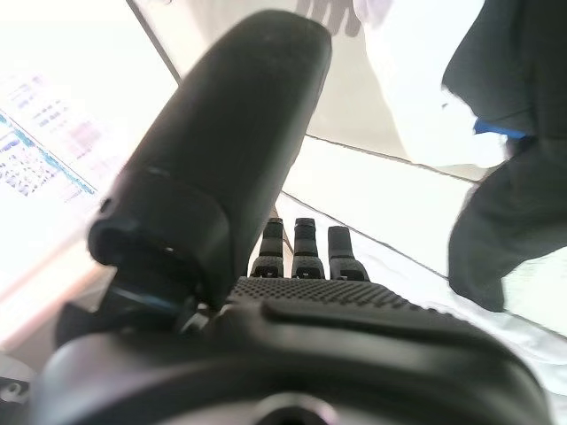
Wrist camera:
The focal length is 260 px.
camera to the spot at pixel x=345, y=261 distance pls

~12.6 cm

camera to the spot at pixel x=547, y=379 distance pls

~49.8 cm

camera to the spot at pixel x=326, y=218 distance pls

~86.0 cm

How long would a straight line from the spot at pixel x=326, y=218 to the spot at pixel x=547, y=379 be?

~57.5 cm

